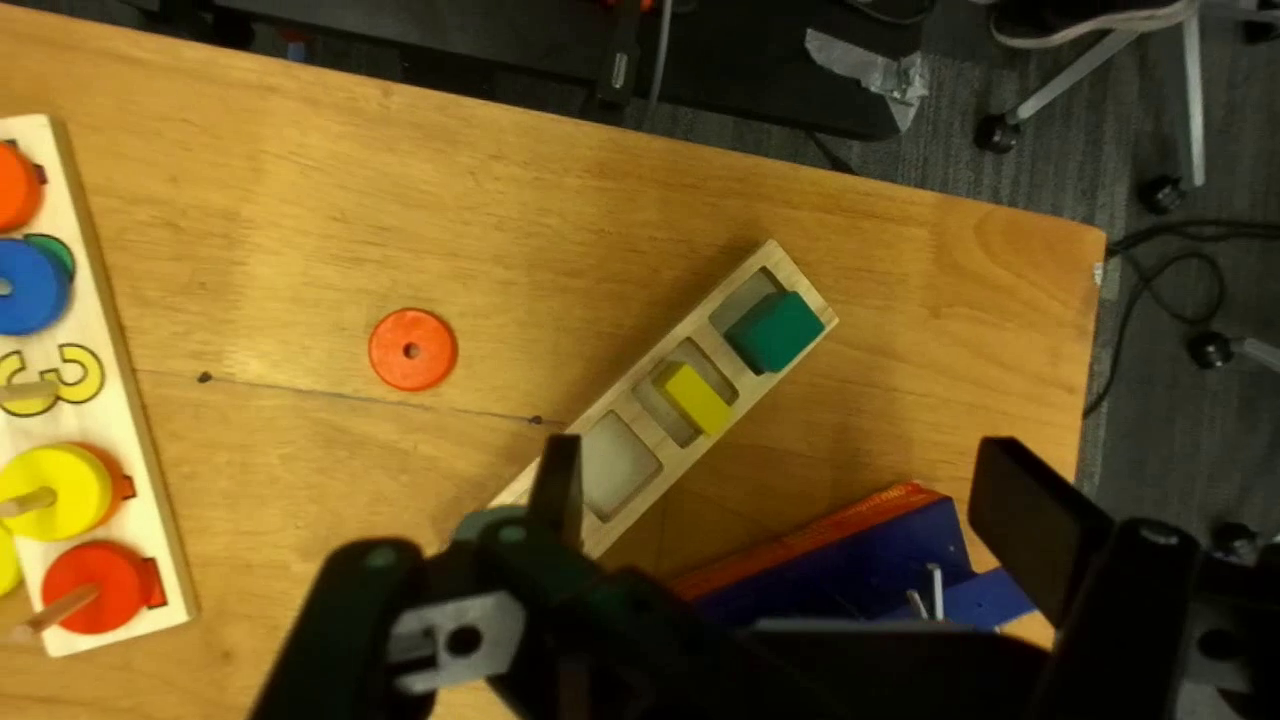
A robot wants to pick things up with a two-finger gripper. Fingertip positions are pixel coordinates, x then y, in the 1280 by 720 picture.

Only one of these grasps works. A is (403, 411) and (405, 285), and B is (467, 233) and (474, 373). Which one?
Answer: A

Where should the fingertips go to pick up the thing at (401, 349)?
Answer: [[410, 284], [417, 413]]

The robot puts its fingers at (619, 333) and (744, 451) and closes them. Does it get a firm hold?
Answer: Yes

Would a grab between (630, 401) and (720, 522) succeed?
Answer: No

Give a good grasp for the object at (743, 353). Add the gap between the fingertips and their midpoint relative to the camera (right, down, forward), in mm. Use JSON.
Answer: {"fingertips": [[633, 331], [738, 444]], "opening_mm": 75, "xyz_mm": [21, 12, 350]}

